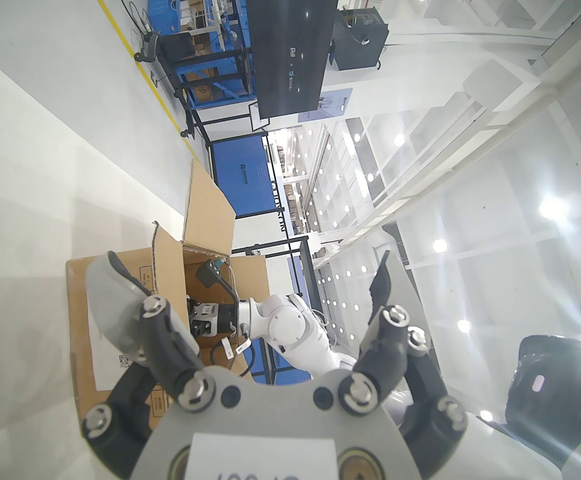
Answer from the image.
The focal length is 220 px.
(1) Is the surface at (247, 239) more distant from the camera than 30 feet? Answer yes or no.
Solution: No.
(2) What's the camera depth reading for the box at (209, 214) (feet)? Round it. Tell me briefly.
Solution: 1 foot.
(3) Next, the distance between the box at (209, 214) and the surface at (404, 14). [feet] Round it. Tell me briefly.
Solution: About 15 feet apart.
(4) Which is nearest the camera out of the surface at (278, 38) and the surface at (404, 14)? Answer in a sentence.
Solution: The surface at (278, 38) is closer to the camera.
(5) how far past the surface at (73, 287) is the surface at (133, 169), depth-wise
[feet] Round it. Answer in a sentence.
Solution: I'd say 4 feet.
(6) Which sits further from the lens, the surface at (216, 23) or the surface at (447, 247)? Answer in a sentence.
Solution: The surface at (447, 247) is further.
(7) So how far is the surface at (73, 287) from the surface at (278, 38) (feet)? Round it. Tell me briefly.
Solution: Straight line: 9 feet.
